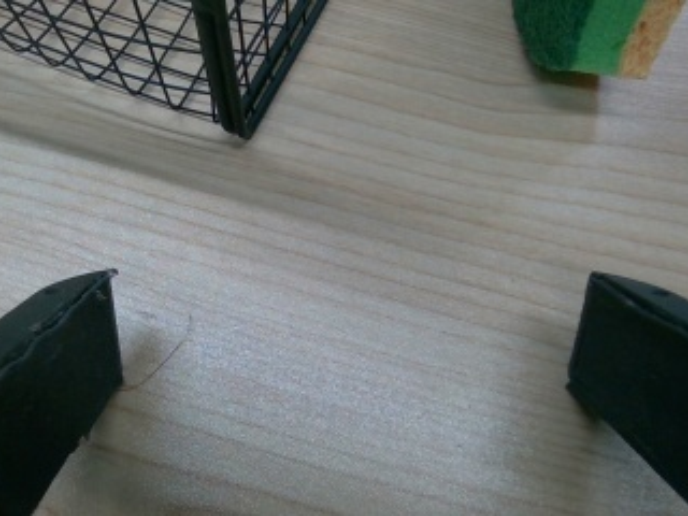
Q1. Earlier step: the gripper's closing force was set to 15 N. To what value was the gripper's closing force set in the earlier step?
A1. The closing force was set to 15 N.

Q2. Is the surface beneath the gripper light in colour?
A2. Yes, the surface is light in colour.

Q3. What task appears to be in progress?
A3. Possibly tabletop pick-and-place

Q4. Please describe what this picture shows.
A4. Two dark gripper fingers are positioned above a light wood-grain surface, with part of a black wire mesh container at the upper left and a multicoloured block-like item at the upper right.

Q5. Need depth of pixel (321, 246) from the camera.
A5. I'd say 109 millimetres.

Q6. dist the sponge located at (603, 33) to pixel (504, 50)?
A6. About 30 millimetres apart.

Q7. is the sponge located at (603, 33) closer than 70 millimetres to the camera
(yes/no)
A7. No

